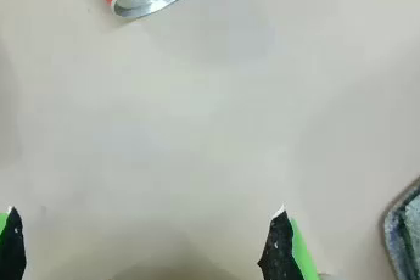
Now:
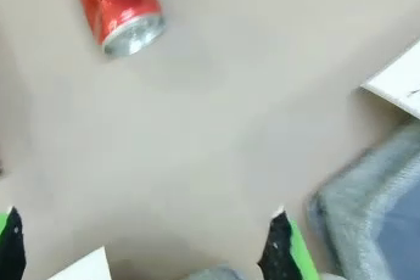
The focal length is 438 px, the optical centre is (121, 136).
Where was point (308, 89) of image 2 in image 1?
[386, 70]
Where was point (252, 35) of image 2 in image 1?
out of view
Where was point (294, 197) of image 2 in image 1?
[367, 214]
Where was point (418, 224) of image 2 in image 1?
out of view
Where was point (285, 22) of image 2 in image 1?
out of view
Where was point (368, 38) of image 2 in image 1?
out of view
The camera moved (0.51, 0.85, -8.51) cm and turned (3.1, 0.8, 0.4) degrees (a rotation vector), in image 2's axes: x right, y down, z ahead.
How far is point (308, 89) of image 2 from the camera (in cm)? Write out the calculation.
Same point in image 1: (386, 70)
Lens distortion: too large to triangulate
Depth by eye ~ 29.3 cm
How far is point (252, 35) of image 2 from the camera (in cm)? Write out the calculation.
Same point in image 1: out of view, so can't triangulate
Depth by eye ~ 30.0 cm
